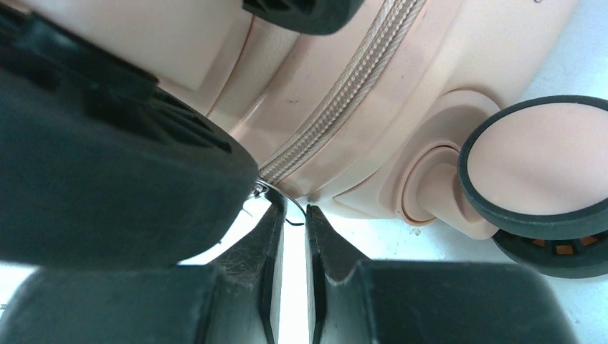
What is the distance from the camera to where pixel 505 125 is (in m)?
0.130

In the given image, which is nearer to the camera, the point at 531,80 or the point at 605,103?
the point at 605,103

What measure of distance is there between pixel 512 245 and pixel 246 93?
13.9 cm

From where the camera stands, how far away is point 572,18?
0.531 ft

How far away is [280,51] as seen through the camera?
10.1cm

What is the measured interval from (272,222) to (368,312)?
86 mm

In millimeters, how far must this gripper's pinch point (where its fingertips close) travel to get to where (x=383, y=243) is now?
87

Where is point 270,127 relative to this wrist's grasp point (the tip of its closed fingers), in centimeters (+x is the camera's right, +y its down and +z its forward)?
(-0.8, -3.5, -3.4)

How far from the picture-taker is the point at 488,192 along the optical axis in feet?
0.401

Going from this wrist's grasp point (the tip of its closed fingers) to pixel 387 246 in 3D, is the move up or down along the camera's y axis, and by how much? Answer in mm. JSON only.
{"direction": "down", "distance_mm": 31}

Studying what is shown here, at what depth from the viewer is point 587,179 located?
0.101 meters

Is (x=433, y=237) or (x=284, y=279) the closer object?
(x=433, y=237)

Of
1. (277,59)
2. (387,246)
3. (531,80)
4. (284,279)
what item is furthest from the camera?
(284,279)

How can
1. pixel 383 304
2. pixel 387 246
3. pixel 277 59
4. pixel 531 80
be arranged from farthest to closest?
pixel 387 246 → pixel 531 80 → pixel 277 59 → pixel 383 304

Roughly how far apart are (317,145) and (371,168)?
2.9 centimetres

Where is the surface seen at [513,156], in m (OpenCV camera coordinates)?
(0.083, -0.006, 0.122)

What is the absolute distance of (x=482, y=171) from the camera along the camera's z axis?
128mm

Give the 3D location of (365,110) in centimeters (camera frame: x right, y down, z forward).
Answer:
(2.4, -2.3, 11.5)

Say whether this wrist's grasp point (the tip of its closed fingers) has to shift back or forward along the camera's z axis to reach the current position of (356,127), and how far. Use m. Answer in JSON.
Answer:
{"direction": "back", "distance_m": 0.031}

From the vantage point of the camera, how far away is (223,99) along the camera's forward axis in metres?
0.108

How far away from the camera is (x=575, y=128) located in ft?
0.363

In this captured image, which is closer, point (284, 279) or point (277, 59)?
point (277, 59)

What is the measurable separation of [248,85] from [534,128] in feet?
0.364

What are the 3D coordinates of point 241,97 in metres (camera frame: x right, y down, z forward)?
(-0.021, -0.026, 0.109)

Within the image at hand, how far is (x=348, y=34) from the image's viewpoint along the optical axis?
0.327 feet

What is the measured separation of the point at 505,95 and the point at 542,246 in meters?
0.075

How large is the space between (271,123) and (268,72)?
0.74 inches
